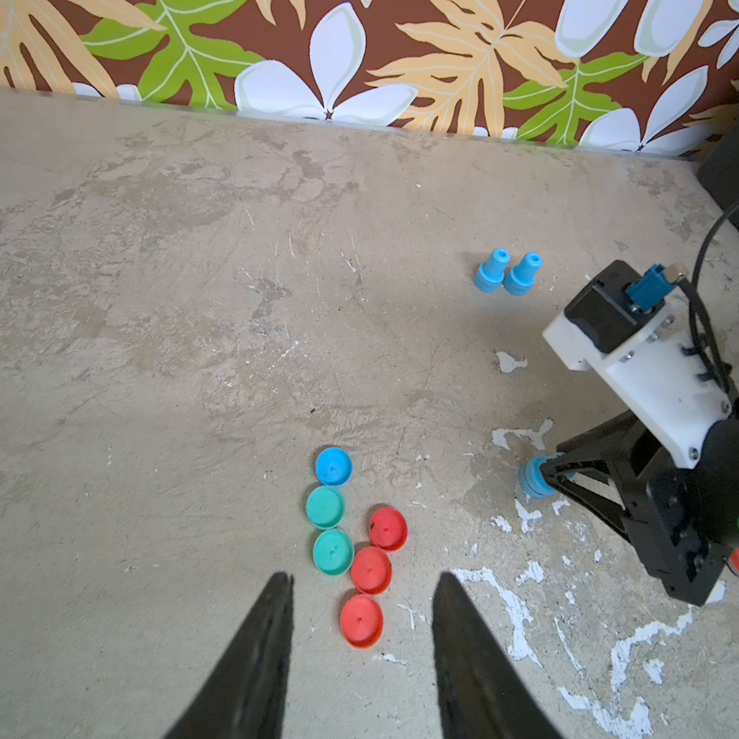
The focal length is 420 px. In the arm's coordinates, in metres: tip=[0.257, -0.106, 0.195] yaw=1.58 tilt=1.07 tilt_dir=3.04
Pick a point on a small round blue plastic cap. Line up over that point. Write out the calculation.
Small round blue plastic cap: pixel (332, 465)
Spot straight below the gripper: (304, 634)
Offset right in the picture ≈ 0.011 m
Offset up in the picture ≈ 0.096 m
Picture right, in the arm's axes = (cos(yaw), sin(yaw)) = (cos(1.58), sin(1.58)) = (-0.009, 1.000)
Picture up, in the arm's axes = (-sin(yaw), cos(yaw)) = (-1.000, -0.009)
Move = offset right × picture right + offset up × picture up = 0.011 × (-0.009, 1.000) + 0.096 × (-1.000, -0.009) = (-0.096, 0.010) m
New position = tip + move = (0.257, -0.106) + (-0.096, 0.010) = (0.161, -0.096) m
Length of the move = √((-0.096)² + 0.010²) = 0.097 m
Lined up to begin with (within 0.02 m)? 0.097 ≥ 0.02, so no
